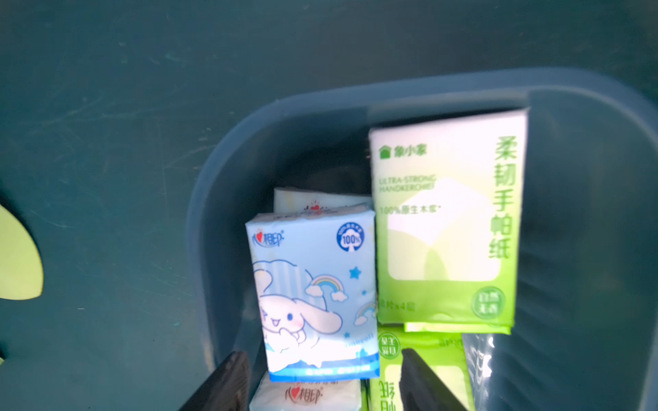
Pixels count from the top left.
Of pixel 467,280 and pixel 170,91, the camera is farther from pixel 170,91.
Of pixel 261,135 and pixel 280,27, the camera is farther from pixel 280,27.
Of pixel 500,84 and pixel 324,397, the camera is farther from pixel 324,397.
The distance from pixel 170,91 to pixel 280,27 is 0.08 metres.
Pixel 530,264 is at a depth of 0.11 metres.
